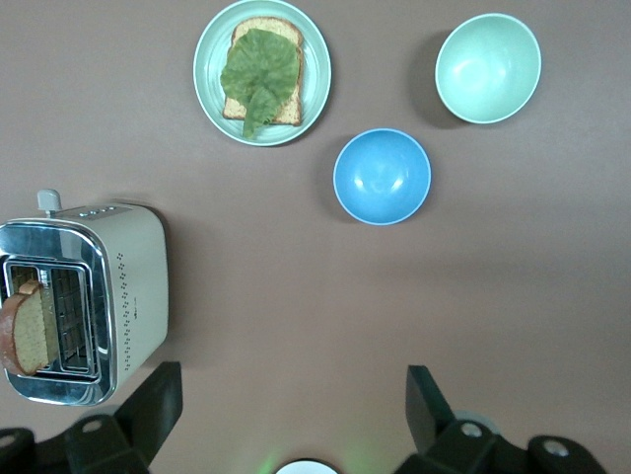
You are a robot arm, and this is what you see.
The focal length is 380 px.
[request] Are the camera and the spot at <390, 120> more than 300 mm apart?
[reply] yep
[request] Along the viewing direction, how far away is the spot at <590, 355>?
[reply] 629 mm
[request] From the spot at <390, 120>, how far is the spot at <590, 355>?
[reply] 506 mm
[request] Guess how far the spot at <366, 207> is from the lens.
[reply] 569 mm
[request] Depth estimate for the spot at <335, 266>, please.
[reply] 623 mm
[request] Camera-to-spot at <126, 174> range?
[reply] 608 mm
